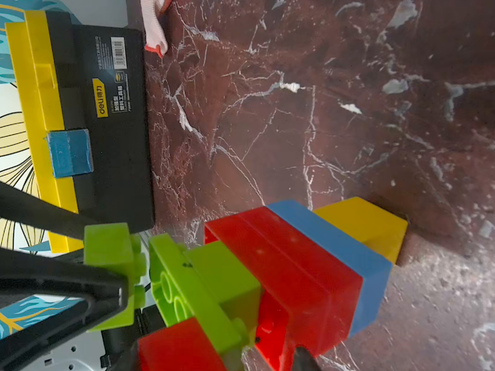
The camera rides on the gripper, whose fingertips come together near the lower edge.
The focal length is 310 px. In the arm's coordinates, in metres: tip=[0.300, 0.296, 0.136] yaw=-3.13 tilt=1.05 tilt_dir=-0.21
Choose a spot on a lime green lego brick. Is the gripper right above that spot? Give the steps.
Lime green lego brick: pixel (111, 245)
Spot straight below the gripper: (301, 320)
Gap right in the picture ≈ -0.059 m
Gap up in the picture ≈ 0.017 m
Picture right, in the arm's axes = (cos(yaw), sin(yaw)) = (cos(-3.13), sin(-3.13)) = (-1.000, -0.012)
Picture up, in the arm's axes = (-sin(yaw), cos(yaw)) = (0.012, -1.000)
Move = gap right * picture right + gap up * picture up = -0.059 * (-1.000, -0.012) + 0.017 * (0.012, -1.000) = (0.059, -0.016) m
Target = tip + move = (0.300, 0.296) + (0.059, -0.016) = (0.359, 0.280) m
Length of the move = sqrt(0.059^2 + (-0.016)^2) = 0.061 m
Lined up (within 0.02 m)? 0.061 >= 0.02, so no
